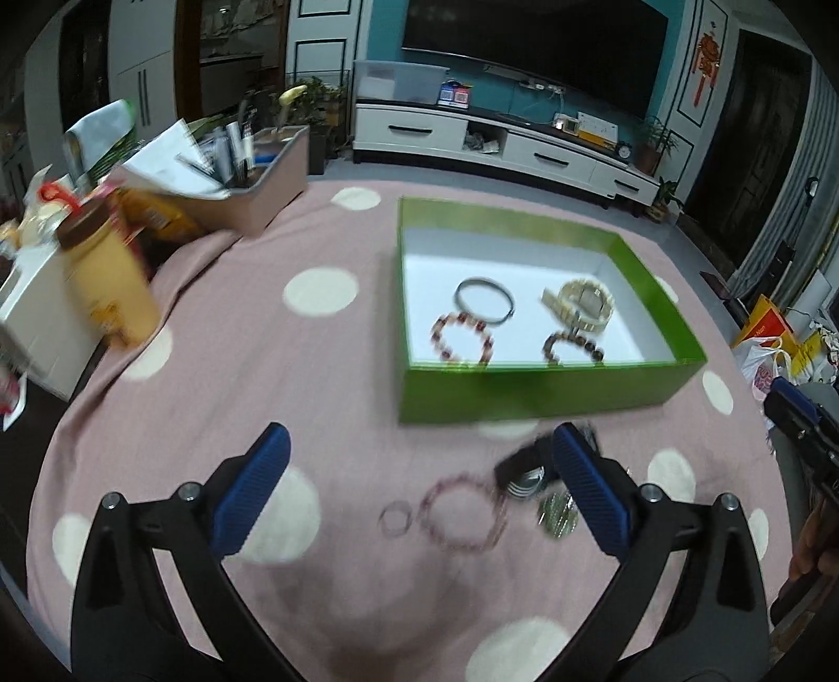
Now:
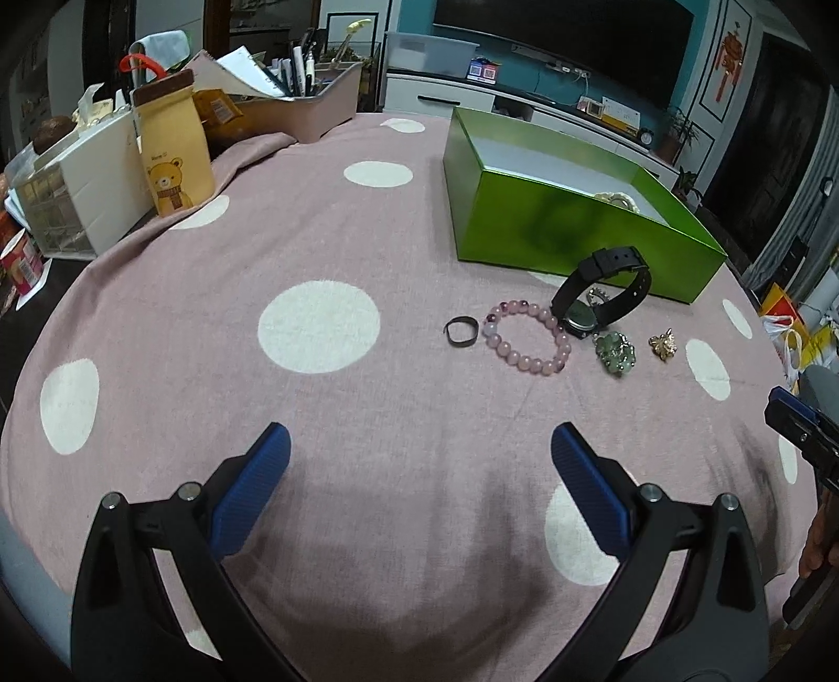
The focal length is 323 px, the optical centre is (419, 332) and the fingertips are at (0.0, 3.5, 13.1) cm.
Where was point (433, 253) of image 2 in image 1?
[373, 417]
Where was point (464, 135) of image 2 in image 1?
[400, 261]
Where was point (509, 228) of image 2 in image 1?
[450, 398]
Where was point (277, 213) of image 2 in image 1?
[217, 363]
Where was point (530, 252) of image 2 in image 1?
[477, 405]
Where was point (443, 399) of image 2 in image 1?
[375, 588]
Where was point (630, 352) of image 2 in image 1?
[573, 516]
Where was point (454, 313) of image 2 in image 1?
[390, 498]
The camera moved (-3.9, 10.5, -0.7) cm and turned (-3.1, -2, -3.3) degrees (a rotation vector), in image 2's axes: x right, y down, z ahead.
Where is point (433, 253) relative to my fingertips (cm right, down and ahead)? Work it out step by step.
Same point in image 1: (373, 417)
Lens distortion: small
Corrected for the turn = (373, 417) rotated by (3.1, 2, 3.3) degrees = (381, 396)
Parallax in y = 396 - 253 = 143 px
Pixels from centre = 396 - 332 = 64 px
Depth = (focal length * move down - pixels from centre * move ahead) / parallax = (323 * 10.5 - 64 * (-0.7)) / 143 = (3391.5 - (-44.8)) / 143 = 3436.3 / 143 = 24.0 cm
Right of the camera = (x - centre x) * depth / focal length = (433 - 419) * 24.0 / 323 = 1.0 cm
Down from the camera = (y - centre y) * depth / focal length = (253 - 332) * 24.0 / 323 = -5.9 cm
From the fingertips = (right, down, depth) - fingertips = (1.0, -5.9, 24.0) - (0.0, 3.5, 13.1) = (1.0, -9.4, 10.9) cm
Between the fingers? no
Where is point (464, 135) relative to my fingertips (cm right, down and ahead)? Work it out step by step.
Same point in image 1: (400, 261)
Lens distortion: too large to triangulate
Estimated depth ≈ 22.7 cm
Right of the camera ≈ 3.7 cm
Down from the camera ≈ -16.1 cm
From the fingertips = (right, down, depth) - fingertips = (3.7, -16.1, 22.7) - (0.0, 3.5, 13.1) = (3.7, -19.6, 9.6) cm
Between the fingers? no
